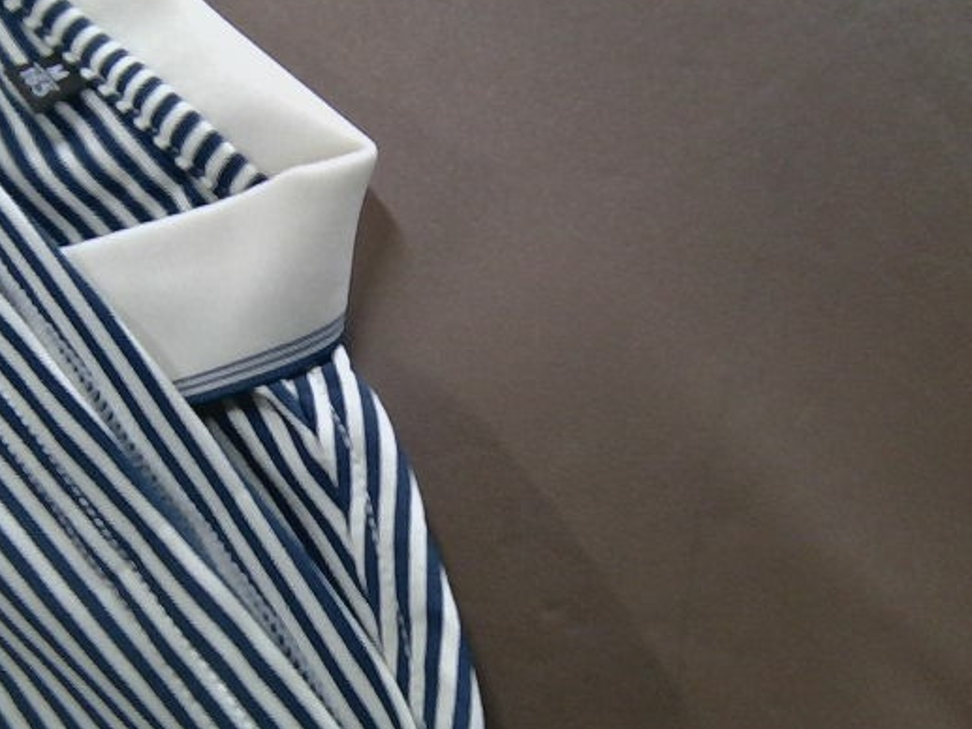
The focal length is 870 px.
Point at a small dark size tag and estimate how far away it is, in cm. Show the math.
Location: (46, 81)
Endpoints: (21, 95), (66, 64)
Size in the image = sqrt((66 - 21)^2 + (95 - 64)^2) = 55 px
True size: about 1.2 cm
Depth = focal length * true size / size in the image = 870 * 1.2 / 55 = 19.0 cm
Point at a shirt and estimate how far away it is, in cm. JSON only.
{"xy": [113, 619], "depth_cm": 16.7}
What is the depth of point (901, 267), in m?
0.170
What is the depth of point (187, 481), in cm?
17.9
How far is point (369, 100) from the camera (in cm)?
19.2
